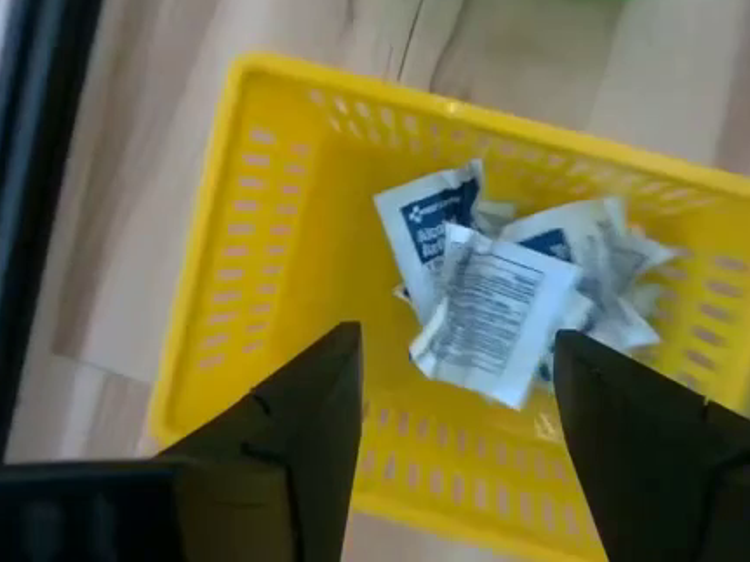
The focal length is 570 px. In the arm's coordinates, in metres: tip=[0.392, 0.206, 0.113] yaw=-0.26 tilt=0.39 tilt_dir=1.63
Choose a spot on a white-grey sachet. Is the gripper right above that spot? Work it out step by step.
White-grey sachet: at (495, 312)
Spot straight below the gripper: (474, 319)
Gap right in the image ~ 0.007 m
Gap up in the image ~ 0.003 m
Image right, in the arm's axes = (cos(yaw), sin(yaw)) = (cos(-0.26), sin(-0.26)) = (0.966, -0.257)
Image up, in the arm's axes = (-sin(yaw), cos(yaw)) = (0.257, 0.966)
Move = gap right * image right + gap up * image up = 0.007 * (0.966, -0.257) + 0.003 * (0.257, 0.966) = (0.008, 0.001) m
Goal = tip + move = (0.392, 0.206) + (0.008, 0.001) = (0.400, 0.207) m
Length of the move = sqrt(0.008**2 + 0.001**2) = 0.008 m
Lined up (within 0.02 m)? 0.008 < 0.02, so yes
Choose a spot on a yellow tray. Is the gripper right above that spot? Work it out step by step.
Yellow tray: at (244, 284)
Spot straight below the gripper: (474, 319)
Gap right in the image ~ -0.073 m
Gap up in the image ~ 0.011 m
Image right, in the arm's axes = (cos(yaw), sin(yaw)) = (cos(-0.26), sin(-0.26)) = (0.966, -0.257)
Image up, in the arm's axes = (-sin(yaw), cos(yaw)) = (0.257, 0.966)
Move = gap right * image right + gap up * image up = -0.073 * (0.966, -0.257) + 0.011 * (0.257, 0.966) = (-0.068, 0.029) m
Goal = tip + move = (0.392, 0.206) + (-0.068, 0.029) = (0.324, 0.235) m
Length of the move = sqrt((-0.068)**2 + 0.029**2) = 0.074 m
Lined up (within 0.02 m)? 0.074 >= 0.02, so no
